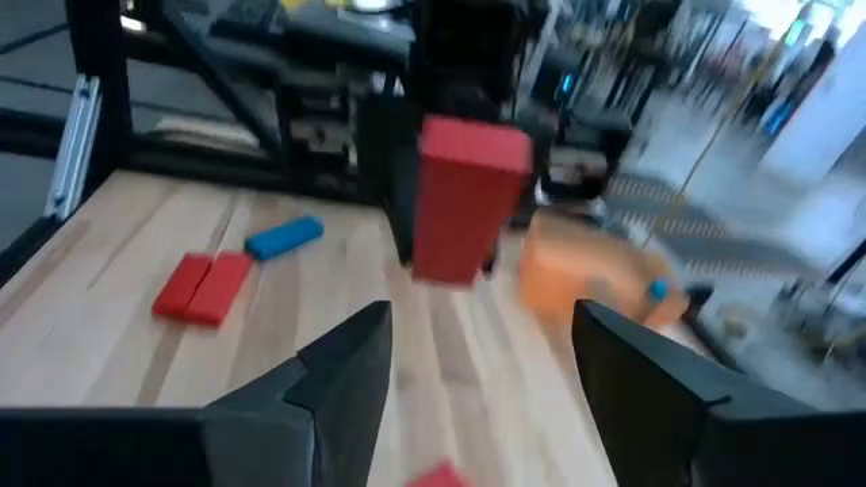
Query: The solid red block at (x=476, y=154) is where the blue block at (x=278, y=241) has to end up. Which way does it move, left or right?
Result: Right.
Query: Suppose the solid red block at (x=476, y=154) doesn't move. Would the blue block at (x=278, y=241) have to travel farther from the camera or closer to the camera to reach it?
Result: Closer.
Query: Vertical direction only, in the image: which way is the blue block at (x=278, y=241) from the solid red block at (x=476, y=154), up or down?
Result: Down.
